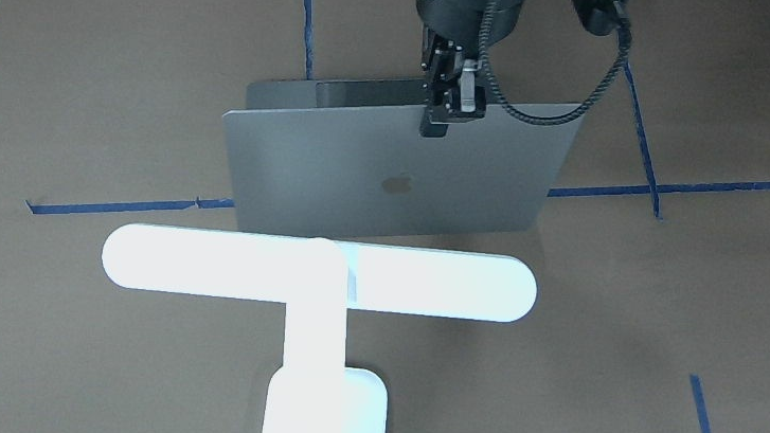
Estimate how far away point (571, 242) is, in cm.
82.7
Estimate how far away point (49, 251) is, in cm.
80.0
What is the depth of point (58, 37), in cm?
90.6
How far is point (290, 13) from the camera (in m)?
0.933
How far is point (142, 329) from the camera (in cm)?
77.4
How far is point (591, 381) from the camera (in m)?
0.765
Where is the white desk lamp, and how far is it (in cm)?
(324, 427), 41.6 cm
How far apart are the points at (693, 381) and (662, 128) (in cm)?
29.0
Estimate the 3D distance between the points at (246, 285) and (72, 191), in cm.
44.4
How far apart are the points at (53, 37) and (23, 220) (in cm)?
23.3
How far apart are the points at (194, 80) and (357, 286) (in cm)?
49.3
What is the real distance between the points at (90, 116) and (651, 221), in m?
0.668
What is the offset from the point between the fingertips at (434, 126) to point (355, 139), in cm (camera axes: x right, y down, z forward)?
-6.8, 1.1, -0.3
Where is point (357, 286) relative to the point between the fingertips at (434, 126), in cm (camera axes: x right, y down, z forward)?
-6.5, 9.9, -16.0
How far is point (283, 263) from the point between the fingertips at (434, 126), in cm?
21.1
